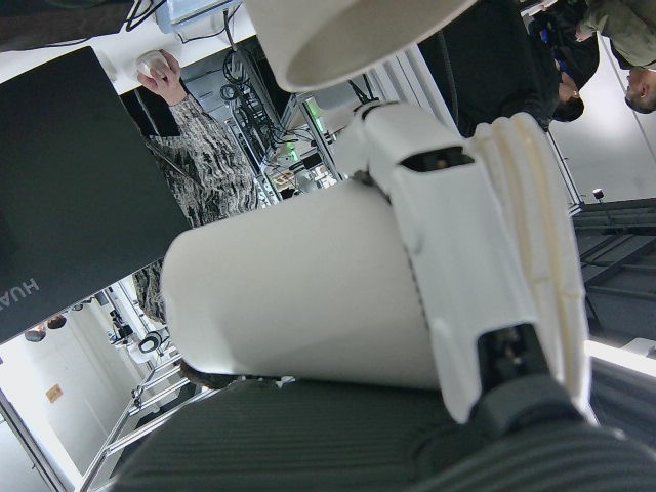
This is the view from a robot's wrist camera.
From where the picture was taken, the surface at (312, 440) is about four inches away.
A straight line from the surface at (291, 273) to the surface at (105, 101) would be twenty-five inches long.
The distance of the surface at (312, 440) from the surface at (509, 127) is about three inches.
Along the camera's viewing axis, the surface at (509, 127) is four inches out.
